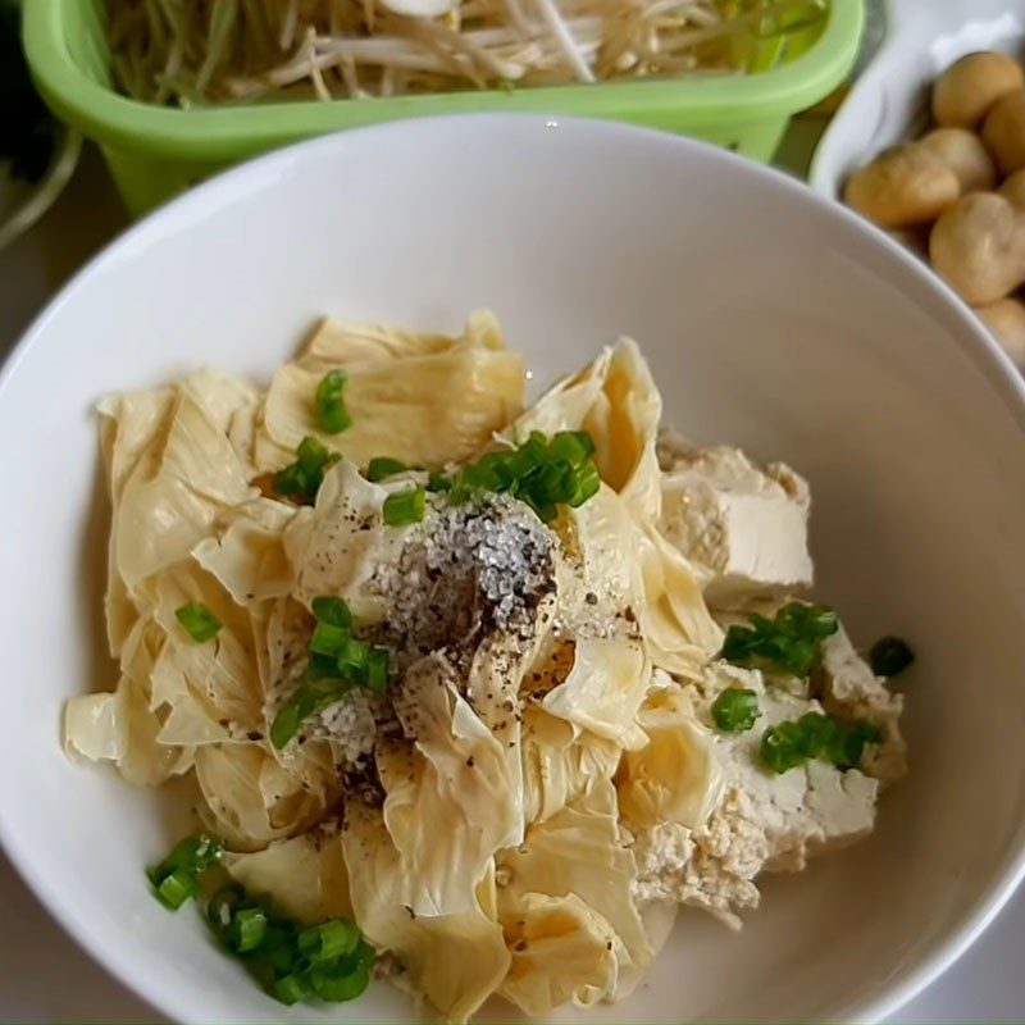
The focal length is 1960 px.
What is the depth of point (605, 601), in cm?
36.5
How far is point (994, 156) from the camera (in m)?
0.482
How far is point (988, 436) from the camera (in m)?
0.384
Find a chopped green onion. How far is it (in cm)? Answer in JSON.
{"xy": [536, 473], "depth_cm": 37.0}
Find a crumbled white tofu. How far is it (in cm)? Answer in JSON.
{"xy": [751, 811], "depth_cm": 36.7}
